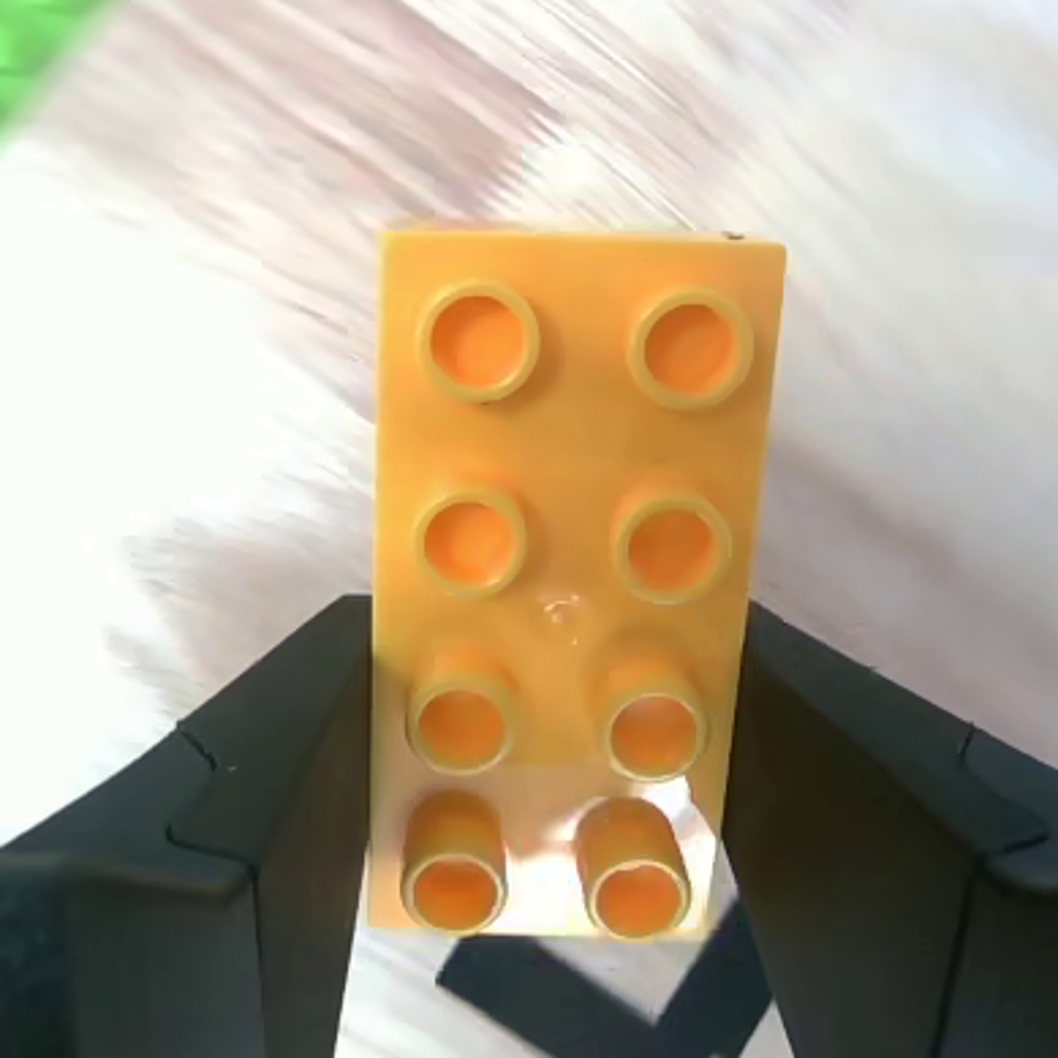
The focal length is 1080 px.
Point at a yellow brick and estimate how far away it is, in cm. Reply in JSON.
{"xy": [564, 572], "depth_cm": 9.2}
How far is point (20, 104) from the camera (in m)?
0.227
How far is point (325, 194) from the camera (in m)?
0.230
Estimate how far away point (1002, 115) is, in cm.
23.8
